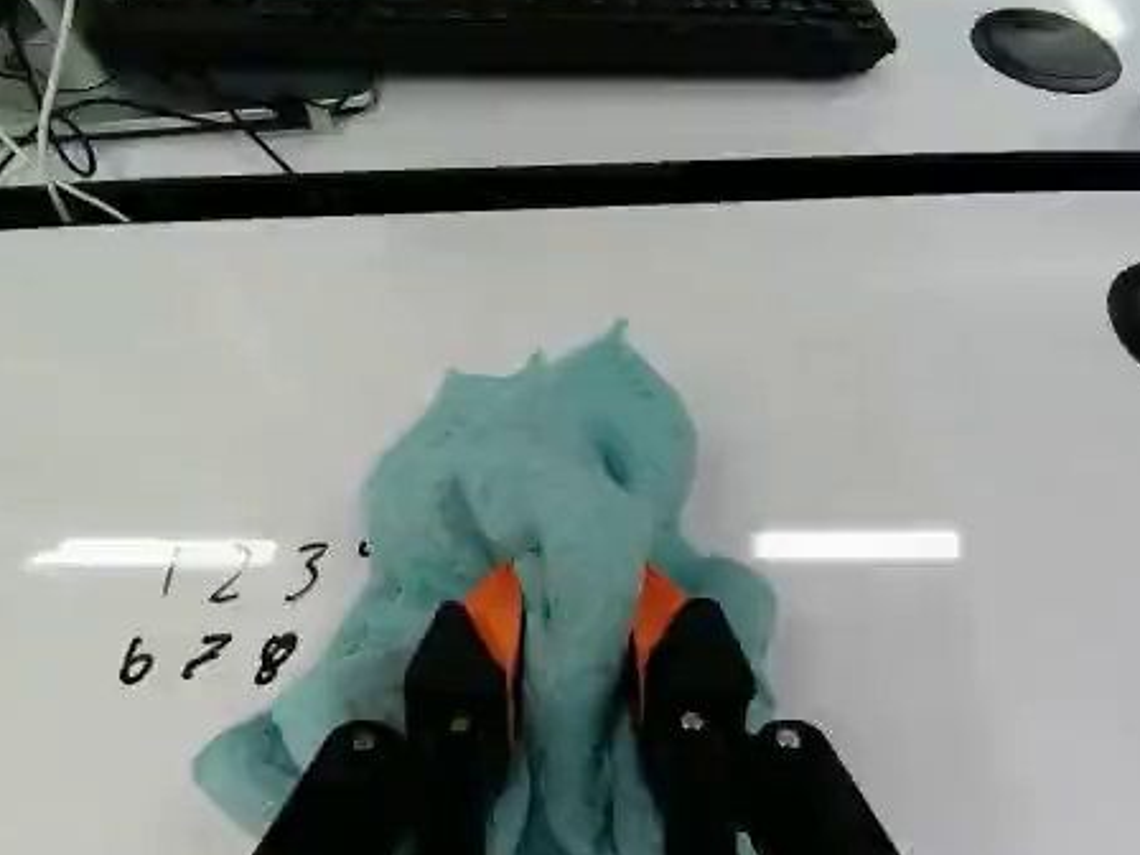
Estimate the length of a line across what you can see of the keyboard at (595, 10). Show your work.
Physical size: about 42.6 cm
Opposite edges: (105, 7), (879, 13)
Size in the image = sqrt((879 - 105)^2 + (13 - 7)^2) = 774 px
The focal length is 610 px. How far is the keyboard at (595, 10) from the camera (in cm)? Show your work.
Depth = focal length * physical size / size in the image = 610 * 42.6 / 774 = 33.6 cm
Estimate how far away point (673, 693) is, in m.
0.125
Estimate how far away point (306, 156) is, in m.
0.318
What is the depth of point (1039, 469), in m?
0.240
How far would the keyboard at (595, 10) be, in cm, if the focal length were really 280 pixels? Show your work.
Depth = focal length * physical size / size in the image = 280 * 42.6 / 774 = 15.4 cm
